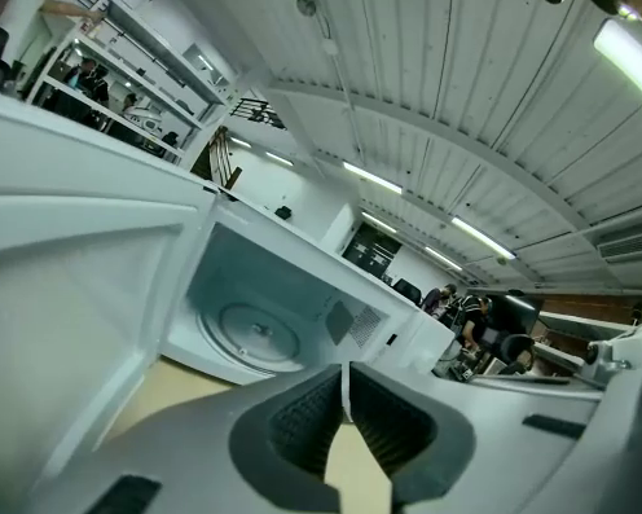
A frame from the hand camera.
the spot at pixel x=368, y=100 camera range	2.06 metres
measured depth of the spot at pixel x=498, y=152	1.48 metres
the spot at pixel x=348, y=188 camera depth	4.49 metres
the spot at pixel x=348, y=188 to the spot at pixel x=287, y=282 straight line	4.39 metres
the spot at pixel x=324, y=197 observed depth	4.66 metres
